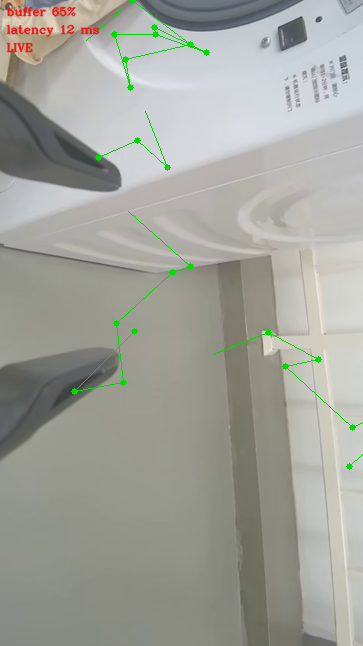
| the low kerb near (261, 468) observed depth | 117.0 cm |
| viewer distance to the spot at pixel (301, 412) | 139.2 cm |
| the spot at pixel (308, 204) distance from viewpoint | 44.7 cm |
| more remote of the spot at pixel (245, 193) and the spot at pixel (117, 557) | the spot at pixel (117, 557) |
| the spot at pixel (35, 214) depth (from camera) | 45.0 cm |
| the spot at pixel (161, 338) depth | 92.5 cm |
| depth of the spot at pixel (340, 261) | 120.5 cm |
